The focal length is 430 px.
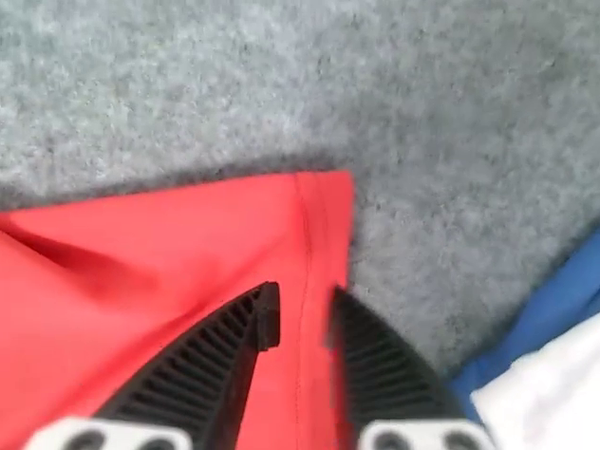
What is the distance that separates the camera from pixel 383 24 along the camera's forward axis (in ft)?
0.488

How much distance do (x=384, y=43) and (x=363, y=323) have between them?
0.098 metres

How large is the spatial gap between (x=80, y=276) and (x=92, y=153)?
4.6cm

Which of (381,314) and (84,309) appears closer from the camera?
(84,309)

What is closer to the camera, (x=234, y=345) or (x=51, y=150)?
(x=234, y=345)

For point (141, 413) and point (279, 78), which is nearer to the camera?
point (141, 413)

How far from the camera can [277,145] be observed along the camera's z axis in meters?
0.160

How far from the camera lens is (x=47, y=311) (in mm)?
154

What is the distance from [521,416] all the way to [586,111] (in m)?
0.111

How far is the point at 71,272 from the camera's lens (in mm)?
155

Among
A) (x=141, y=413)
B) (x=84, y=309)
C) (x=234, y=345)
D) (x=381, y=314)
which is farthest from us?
(x=381, y=314)

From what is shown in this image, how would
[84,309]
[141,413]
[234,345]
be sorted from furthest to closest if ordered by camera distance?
1. [84,309]
2. [234,345]
3. [141,413]

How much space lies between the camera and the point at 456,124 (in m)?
0.157

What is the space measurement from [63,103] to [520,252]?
0.600 feet

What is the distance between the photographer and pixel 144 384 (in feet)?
0.285

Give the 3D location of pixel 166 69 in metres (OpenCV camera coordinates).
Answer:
(-0.048, -0.055, 0.154)

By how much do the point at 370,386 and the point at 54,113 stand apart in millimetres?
146

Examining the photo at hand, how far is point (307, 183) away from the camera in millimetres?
148

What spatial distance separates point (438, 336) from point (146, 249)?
12.2cm

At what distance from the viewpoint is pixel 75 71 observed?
0.155 metres

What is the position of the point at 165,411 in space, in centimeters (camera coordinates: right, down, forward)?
(-2.5, 3.5, 8.2)

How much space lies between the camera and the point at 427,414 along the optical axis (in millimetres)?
81

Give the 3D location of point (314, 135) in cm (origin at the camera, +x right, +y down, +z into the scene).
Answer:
(0.5, -3.3, 15.9)
